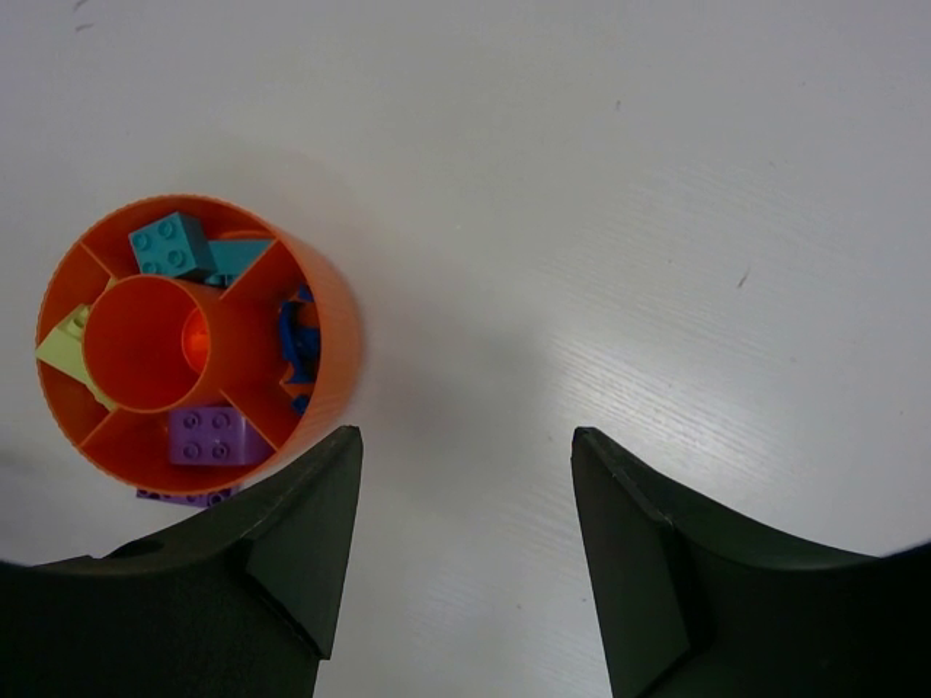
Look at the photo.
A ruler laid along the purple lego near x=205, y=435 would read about 0.05 m.
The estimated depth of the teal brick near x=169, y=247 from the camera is 0.29 m.
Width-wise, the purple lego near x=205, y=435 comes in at 0.03 m.
